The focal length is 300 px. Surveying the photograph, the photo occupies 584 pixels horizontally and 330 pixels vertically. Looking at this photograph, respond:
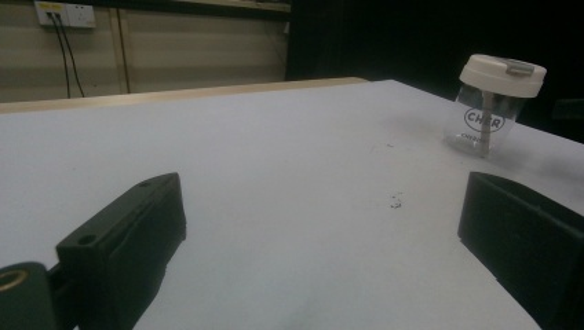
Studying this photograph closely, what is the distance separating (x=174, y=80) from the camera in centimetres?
151.6

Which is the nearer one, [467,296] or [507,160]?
[467,296]

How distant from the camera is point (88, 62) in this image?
1235mm

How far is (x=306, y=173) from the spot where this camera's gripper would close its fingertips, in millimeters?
181

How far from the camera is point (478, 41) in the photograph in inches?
33.38

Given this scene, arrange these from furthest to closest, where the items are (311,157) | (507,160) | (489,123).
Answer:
(507,160)
(489,123)
(311,157)

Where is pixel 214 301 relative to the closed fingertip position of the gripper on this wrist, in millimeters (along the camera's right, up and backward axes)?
(-53, -69, -53)

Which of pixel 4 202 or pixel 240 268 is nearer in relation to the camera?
pixel 240 268

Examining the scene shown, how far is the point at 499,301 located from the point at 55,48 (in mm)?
1521

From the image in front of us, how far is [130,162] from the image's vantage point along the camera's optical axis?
272mm

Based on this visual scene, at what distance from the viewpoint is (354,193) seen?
0.910 ft

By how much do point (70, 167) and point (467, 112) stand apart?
42.5cm

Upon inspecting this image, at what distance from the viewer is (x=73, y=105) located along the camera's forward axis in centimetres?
38.2

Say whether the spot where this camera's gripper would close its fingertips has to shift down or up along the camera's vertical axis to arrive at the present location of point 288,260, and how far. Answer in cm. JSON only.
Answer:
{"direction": "down", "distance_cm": 5.6}

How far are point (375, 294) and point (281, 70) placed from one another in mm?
1842

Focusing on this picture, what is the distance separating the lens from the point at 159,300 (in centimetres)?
16.2

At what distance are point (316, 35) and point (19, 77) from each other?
4.087 ft

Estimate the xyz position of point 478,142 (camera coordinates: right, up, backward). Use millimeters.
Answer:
(234, 29, -372)

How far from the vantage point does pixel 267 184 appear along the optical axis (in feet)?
0.888

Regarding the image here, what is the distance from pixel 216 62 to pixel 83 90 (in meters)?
0.639

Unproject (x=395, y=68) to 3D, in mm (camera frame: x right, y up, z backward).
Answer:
(385, 362, -1106)

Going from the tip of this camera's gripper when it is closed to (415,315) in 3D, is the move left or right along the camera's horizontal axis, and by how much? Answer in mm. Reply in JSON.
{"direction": "right", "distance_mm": 63}

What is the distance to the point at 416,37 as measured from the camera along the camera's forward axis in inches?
39.70

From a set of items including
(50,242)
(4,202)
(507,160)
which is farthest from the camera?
(507,160)

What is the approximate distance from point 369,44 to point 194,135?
1.062m

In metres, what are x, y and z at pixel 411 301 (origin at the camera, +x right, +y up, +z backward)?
(0.073, -0.084, -0.183)

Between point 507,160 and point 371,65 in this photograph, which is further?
point 371,65
